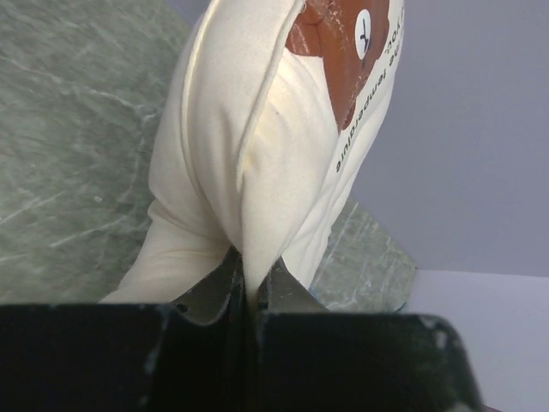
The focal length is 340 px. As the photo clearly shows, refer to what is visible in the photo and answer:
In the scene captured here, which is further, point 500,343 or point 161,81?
point 500,343

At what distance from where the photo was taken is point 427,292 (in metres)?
0.900

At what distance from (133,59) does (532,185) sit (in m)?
0.610

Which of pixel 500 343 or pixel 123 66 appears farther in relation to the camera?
pixel 500 343

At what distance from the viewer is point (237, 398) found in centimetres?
7.7

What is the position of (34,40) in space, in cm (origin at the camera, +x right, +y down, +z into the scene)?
(-24.5, -17.2, 34.1)

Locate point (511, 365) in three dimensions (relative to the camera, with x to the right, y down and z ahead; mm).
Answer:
(506, 333, 705)

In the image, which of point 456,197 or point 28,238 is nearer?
point 28,238

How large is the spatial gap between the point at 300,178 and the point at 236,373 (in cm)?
7.2

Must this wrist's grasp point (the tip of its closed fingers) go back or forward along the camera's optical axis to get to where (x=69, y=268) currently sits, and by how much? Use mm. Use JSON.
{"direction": "forward", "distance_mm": 200}

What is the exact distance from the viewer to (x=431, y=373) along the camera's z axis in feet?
0.097

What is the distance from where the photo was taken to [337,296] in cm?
66.8

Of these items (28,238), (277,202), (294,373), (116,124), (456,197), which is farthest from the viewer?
(456,197)

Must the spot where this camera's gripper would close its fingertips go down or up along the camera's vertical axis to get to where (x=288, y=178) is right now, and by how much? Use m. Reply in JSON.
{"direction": "up", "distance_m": 0.028}

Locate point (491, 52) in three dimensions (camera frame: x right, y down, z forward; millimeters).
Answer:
(243, -173, 370)

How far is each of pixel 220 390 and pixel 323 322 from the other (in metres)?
0.043

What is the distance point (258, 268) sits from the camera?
0.350 feet

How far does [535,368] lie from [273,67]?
2.838ft

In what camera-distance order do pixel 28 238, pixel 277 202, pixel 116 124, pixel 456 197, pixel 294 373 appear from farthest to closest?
pixel 456 197, pixel 116 124, pixel 28 238, pixel 277 202, pixel 294 373

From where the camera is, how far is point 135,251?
398 mm

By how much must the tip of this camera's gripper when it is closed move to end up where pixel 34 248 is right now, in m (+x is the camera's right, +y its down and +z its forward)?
(-0.231, 0.022, 0.180)

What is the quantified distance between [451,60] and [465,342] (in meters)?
0.670

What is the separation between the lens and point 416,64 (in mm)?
412

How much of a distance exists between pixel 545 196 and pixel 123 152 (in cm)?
63.1

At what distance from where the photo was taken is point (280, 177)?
118 millimetres

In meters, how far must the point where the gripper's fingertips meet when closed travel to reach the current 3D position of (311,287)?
0.488

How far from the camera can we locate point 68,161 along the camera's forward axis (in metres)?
0.355
